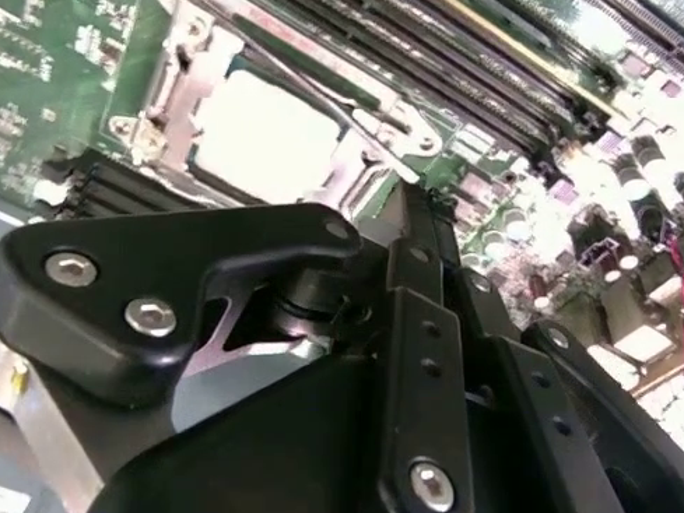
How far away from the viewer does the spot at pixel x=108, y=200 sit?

0.223 meters.

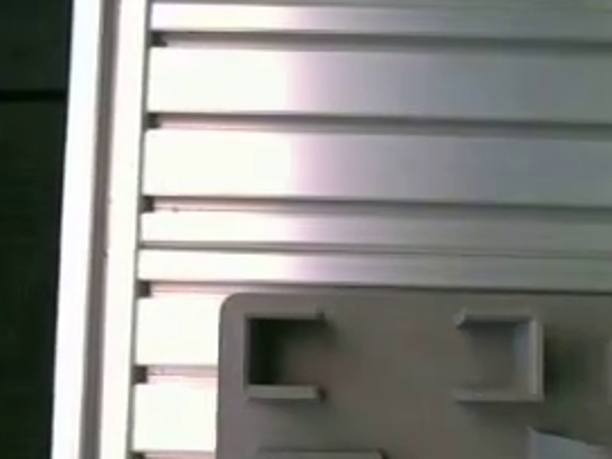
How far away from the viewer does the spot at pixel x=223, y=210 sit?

0.427 meters.

